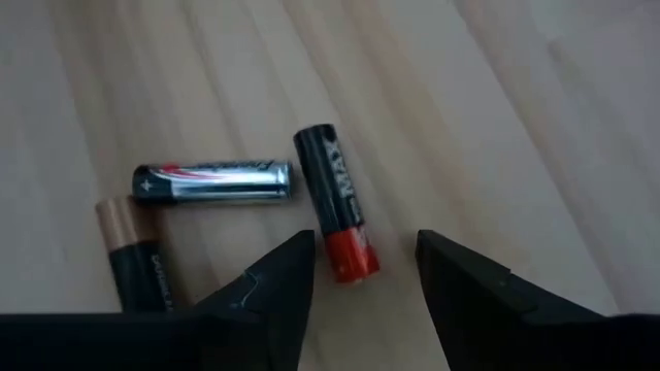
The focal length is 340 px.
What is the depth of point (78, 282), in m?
0.110
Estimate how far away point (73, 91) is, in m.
0.120
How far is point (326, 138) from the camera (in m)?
0.104
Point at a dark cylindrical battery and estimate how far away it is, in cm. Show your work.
Pixel: (352, 254)
Opposite edges: (310, 128), (360, 280)
Size in the image = sqrt((360 - 310)^2 + (280 - 128)^2) = 160 px
Physical size: about 4.9 cm
Depth = focal length * physical size / size in the image = 340 * 4.9 / 160 = 10.4 cm
